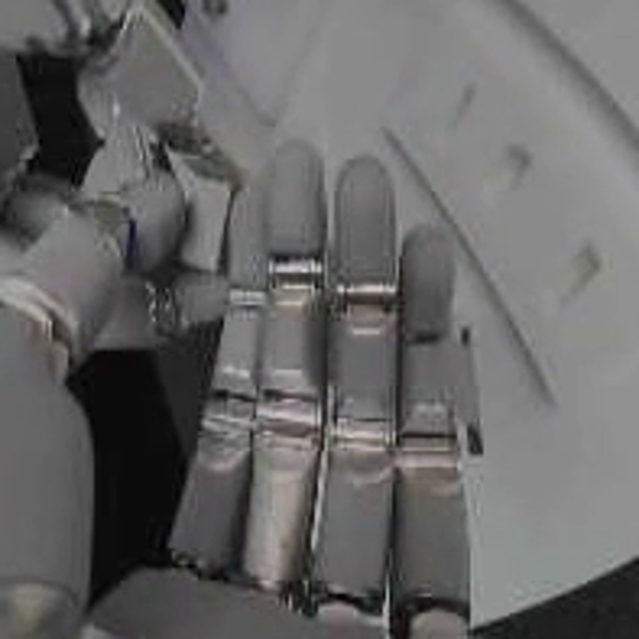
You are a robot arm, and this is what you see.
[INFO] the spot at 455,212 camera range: 168 millimetres
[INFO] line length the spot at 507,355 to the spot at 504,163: 54 millimetres
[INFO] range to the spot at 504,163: 151 millimetres
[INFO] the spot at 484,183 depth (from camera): 158 millimetres
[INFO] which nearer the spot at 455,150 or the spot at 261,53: the spot at 455,150
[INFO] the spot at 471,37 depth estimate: 153 millimetres
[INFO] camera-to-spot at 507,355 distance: 164 millimetres
